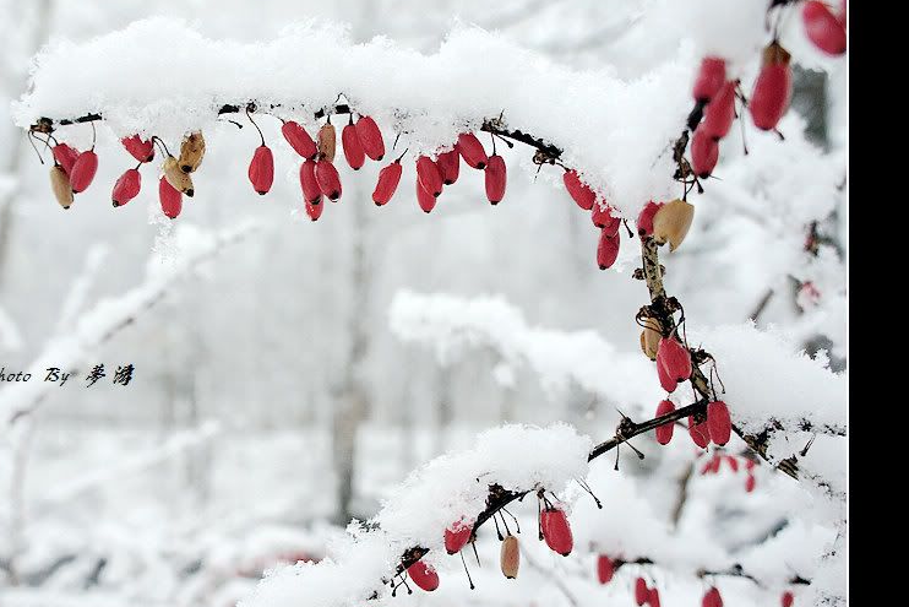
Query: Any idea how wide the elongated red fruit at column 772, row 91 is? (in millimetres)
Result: 5 millimetres
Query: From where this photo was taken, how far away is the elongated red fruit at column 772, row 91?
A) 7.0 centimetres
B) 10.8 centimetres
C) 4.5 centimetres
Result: B
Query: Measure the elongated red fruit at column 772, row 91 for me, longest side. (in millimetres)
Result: 11 millimetres
